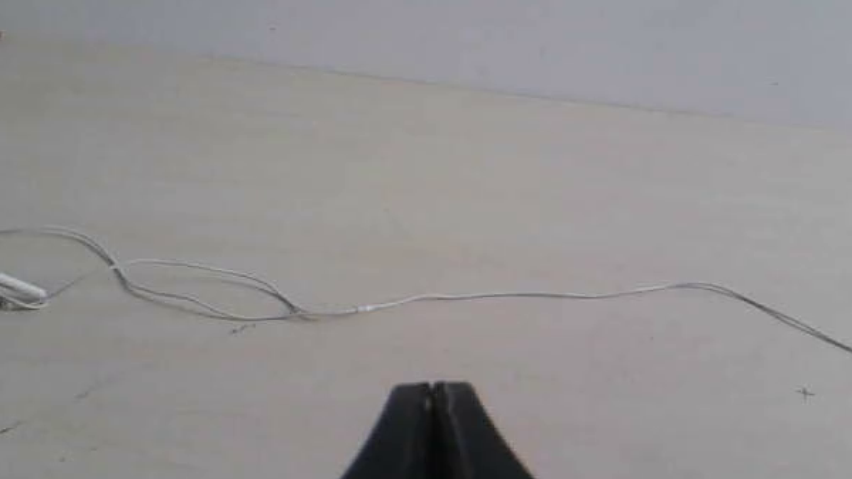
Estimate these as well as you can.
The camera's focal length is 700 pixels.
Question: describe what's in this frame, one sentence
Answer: A thin pale cable runs across a light, slightly marked surface, with dark gripper fingers at the bottom edge and a white object partly visible at the left.

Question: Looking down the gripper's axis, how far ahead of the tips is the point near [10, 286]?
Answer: Estimated 24.4cm.

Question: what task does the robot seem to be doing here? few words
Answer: Possibly cable handling, but unclear

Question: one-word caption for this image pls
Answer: Cable

